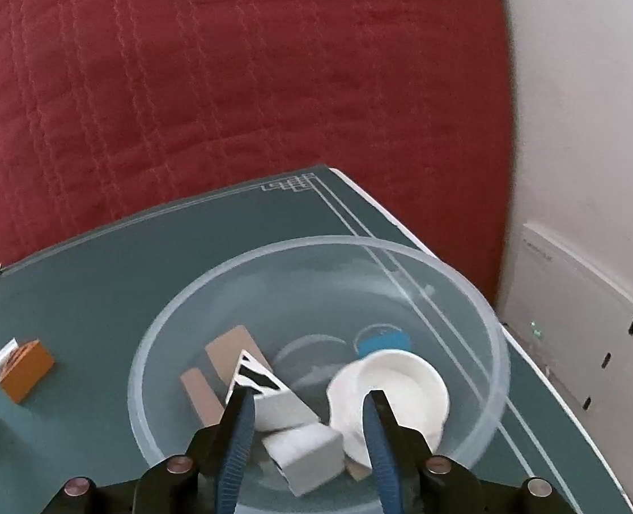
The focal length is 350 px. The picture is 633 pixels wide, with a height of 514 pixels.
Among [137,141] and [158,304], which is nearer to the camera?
[158,304]

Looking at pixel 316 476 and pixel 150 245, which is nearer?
pixel 316 476

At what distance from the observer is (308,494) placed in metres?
0.146

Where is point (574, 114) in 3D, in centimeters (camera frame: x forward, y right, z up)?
(54.7, 54.2, 32.5)

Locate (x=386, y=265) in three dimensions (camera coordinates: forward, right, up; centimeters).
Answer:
(27.3, 5.5, -0.6)

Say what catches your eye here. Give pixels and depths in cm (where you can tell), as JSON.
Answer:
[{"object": "white striped wedge", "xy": [274, 396], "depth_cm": 15.7}, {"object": "white block", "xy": [305, 450], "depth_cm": 13.8}, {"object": "clear bowl", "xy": [168, 330]}, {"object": "white dish", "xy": [395, 382], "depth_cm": 16.4}]

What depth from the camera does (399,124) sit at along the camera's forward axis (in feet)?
2.122

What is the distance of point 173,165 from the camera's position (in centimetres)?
56.1

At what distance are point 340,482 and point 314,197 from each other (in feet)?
1.229

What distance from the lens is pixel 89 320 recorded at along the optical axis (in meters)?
0.300

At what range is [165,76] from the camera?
492 millimetres

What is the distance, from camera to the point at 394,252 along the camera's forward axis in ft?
0.883

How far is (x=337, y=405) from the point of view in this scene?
0.528ft

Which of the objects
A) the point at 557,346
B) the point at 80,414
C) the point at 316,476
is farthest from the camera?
the point at 557,346

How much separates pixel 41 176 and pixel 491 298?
1160 mm

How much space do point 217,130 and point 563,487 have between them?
63.1 cm

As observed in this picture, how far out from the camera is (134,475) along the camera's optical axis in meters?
0.157

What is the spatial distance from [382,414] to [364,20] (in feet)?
2.173
